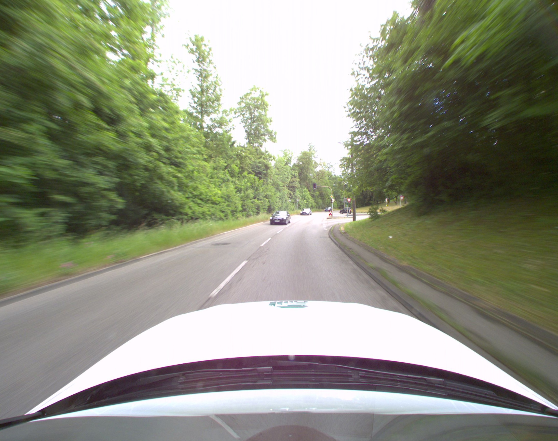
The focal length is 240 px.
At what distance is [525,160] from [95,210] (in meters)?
13.7

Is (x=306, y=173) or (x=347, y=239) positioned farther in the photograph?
(x=306, y=173)

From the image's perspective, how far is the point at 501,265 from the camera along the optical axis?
13.7 ft

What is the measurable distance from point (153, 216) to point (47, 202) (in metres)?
5.99

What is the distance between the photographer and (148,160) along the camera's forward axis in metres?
8.88

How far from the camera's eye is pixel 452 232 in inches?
270

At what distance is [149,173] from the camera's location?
10624 millimetres

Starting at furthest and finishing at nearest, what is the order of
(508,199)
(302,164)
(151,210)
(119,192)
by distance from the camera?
(302,164)
(151,210)
(119,192)
(508,199)

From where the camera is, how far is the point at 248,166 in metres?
27.9

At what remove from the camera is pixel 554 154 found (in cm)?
613

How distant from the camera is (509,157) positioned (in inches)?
252

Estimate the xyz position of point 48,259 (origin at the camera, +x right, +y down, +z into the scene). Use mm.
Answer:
(-5204, 858, 5565)

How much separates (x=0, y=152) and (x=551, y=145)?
47.2 feet

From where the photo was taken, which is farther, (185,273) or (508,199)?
(508,199)

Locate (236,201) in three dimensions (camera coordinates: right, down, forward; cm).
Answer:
(-380, -167, 2159)

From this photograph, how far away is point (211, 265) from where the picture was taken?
22.7 feet

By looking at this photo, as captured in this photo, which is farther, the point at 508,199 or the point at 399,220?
the point at 399,220

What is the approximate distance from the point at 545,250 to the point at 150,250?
10.1 m

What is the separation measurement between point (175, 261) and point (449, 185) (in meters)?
11.8

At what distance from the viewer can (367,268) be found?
5.97m

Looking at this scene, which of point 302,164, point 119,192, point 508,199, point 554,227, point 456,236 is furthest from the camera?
point 302,164

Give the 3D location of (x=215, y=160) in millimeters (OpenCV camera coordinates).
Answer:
(-6856, -6475, 25930)

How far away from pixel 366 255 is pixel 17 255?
28.6ft
